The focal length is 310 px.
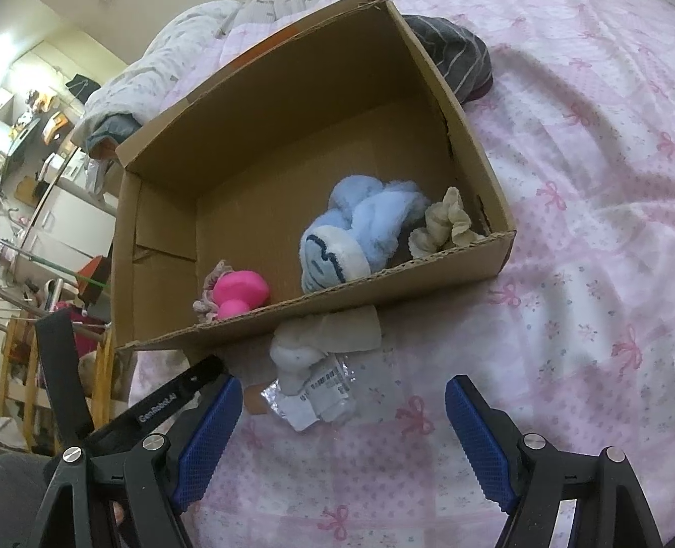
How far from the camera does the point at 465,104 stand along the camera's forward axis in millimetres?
248

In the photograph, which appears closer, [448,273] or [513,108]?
[448,273]

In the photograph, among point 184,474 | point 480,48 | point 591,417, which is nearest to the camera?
point 184,474

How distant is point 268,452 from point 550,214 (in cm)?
26.0

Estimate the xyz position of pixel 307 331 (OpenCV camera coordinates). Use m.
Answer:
(-0.017, 0.032, 0.172)

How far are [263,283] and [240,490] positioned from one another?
16.7 centimetres

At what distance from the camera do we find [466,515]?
116 millimetres

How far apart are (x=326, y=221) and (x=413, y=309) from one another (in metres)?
0.079

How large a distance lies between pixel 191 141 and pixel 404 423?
11.14 inches

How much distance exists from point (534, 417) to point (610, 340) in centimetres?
5.6

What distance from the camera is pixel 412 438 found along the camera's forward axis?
154 mm

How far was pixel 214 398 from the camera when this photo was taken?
9.4cm

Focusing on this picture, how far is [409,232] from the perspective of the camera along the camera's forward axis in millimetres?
191

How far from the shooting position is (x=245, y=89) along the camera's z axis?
20.5 centimetres

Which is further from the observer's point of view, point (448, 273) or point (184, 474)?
point (448, 273)

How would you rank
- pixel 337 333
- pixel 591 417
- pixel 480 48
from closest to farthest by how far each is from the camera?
1. pixel 591 417
2. pixel 337 333
3. pixel 480 48

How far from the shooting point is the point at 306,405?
0.612ft

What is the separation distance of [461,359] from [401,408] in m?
0.044

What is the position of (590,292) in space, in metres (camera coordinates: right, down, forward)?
(0.134, 0.007, 0.124)

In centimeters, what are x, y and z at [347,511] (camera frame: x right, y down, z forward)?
(0.5, 14.5, 15.0)

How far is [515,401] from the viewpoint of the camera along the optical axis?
127 millimetres

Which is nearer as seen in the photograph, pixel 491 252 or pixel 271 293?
pixel 491 252

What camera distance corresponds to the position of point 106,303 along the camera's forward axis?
4.649 ft
